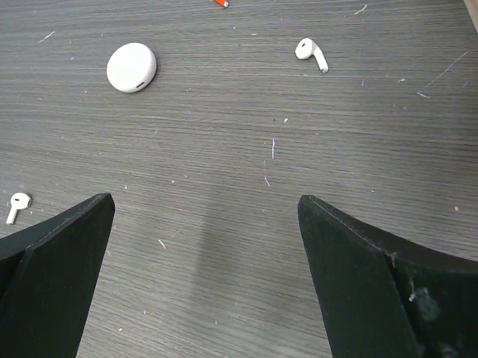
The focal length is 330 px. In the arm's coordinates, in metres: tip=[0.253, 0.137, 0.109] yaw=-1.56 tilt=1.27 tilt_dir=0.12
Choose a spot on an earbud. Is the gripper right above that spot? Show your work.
Earbud: at (308, 48)
Spot straight below the gripper: (249, 235)
Gap right in the picture: about 0.058 m
Gap up in the picture: about 0.140 m
Picture right, in the arm's axes = (cos(yaw), sin(yaw)) = (cos(-1.56), sin(-1.56)) = (0.011, -1.000)
Picture up, in the arm's axes = (-sin(yaw), cos(yaw)) = (1.000, 0.011)
Move = gap right * picture right + gap up * picture up = 0.058 * (0.011, -1.000) + 0.140 * (1.000, 0.011) = (0.141, -0.056) m
New position = tip + move = (0.253, 0.137) + (0.141, -0.056) = (0.394, 0.081) m
Length of the move = sqrt(0.141^2 + (-0.056)^2) = 0.152 m
Lined up (within 0.02 m)? 0.152 >= 0.02, so no
